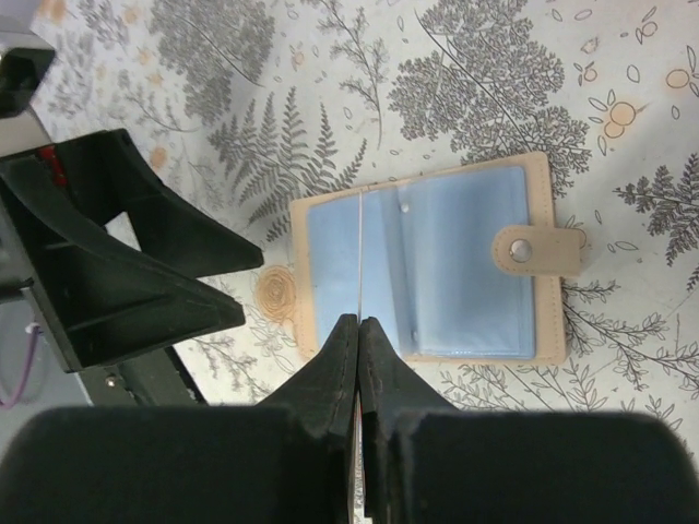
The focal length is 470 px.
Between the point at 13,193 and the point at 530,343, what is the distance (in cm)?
23.8

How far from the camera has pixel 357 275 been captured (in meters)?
0.275

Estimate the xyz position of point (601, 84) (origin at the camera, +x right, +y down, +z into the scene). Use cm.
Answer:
(11.8, -8.3, 21.6)

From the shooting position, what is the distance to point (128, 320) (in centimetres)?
23.3

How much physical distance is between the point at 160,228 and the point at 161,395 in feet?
0.559

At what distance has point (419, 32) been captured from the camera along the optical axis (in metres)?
0.268

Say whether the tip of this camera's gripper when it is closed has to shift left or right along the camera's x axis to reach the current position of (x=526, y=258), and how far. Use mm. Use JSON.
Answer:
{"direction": "right", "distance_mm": 74}

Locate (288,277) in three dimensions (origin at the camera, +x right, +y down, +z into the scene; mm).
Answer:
(-41, 11, 321)

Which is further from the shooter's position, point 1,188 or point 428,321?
point 428,321

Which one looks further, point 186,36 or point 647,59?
point 186,36

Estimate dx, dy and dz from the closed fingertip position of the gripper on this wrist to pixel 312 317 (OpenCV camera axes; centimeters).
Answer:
(-2.6, 1.5, 15.1)

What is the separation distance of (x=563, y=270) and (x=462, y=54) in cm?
13.0

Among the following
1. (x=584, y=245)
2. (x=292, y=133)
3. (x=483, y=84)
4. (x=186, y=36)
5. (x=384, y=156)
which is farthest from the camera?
(x=186, y=36)

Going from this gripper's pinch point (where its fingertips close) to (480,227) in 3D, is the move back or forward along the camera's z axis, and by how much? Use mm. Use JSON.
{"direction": "forward", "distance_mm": 90}

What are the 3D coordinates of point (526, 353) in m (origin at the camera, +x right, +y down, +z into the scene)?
(0.086, 0.044, 0.226)

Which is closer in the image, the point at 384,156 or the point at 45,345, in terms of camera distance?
the point at 384,156

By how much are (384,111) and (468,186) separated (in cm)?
7.5

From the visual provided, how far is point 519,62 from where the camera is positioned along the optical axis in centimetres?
23.7

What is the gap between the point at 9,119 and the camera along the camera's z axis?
9.01 inches

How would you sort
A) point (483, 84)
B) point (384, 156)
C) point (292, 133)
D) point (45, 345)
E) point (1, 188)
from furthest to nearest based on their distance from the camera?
point (45, 345) > point (292, 133) > point (384, 156) > point (483, 84) > point (1, 188)

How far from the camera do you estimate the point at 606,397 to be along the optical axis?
0.214 meters

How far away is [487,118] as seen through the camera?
0.246 meters

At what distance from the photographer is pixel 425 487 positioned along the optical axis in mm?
30

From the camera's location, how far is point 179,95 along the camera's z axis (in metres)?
0.388

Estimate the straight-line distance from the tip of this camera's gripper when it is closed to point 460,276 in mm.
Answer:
114

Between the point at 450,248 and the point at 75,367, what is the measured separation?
19.3 cm

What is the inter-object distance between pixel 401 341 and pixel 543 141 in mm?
127
